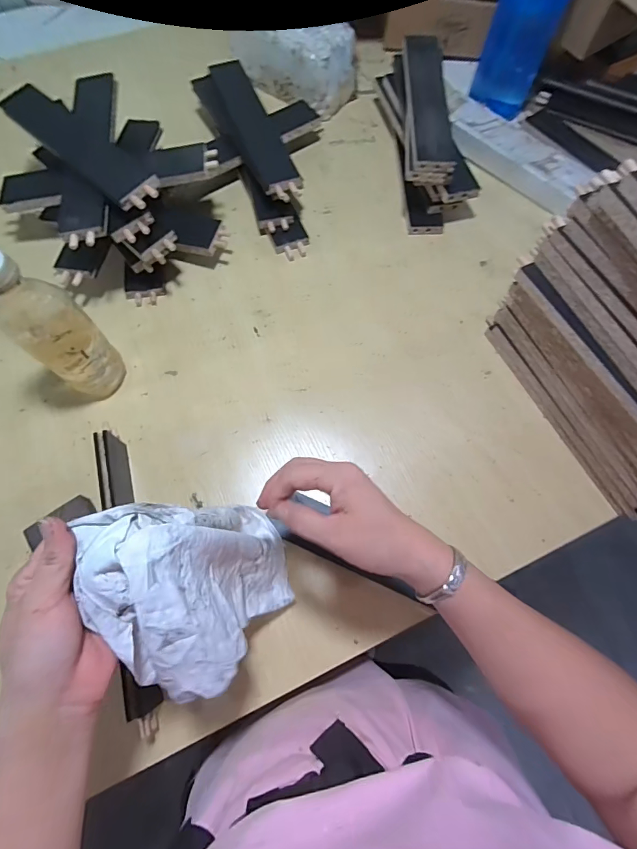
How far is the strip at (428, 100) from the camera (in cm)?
61.2
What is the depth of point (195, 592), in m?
0.285
